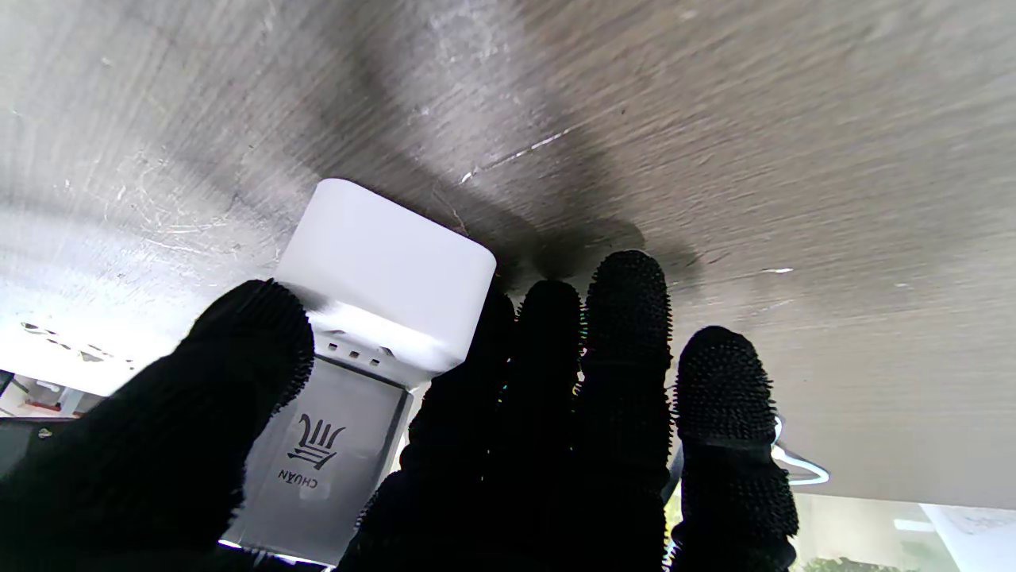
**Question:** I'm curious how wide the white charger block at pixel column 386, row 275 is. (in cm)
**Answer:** That'd be about 4.1 centimetres.

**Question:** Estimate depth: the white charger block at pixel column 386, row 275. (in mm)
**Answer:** About 89 millimetres from the camera.

